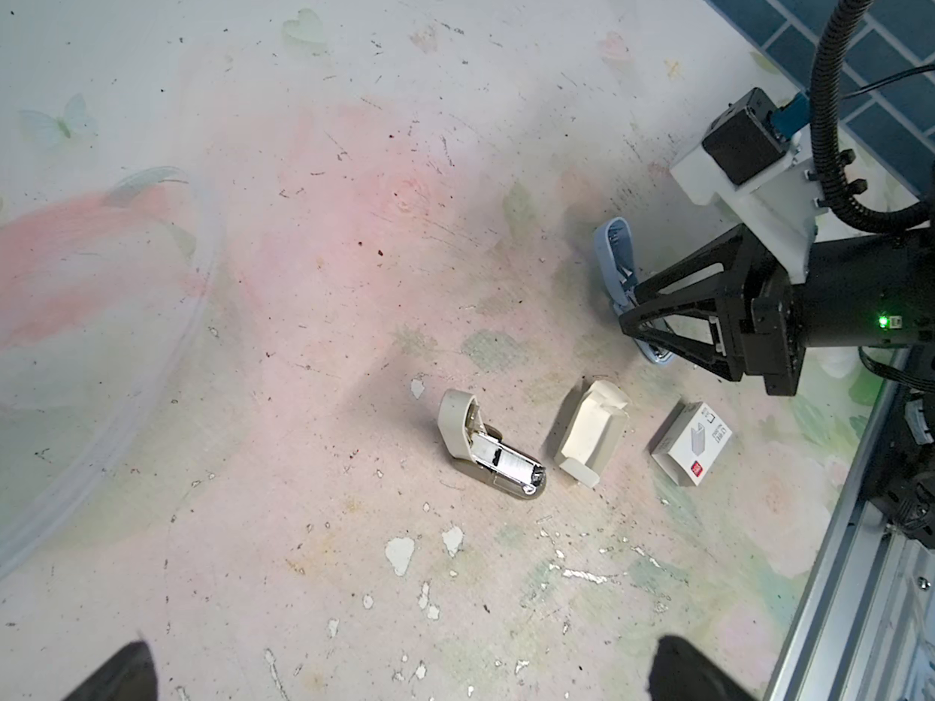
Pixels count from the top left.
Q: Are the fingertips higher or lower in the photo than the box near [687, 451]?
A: In the photo, the fingertips appear lower than the box near [687, 451].
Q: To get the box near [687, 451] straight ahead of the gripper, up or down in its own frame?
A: It's down in the gripper's frame.
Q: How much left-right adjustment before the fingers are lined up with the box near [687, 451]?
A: Around 20.9 cm right.
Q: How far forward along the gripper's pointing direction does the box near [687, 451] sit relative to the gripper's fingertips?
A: That'd be 23.4 cm.
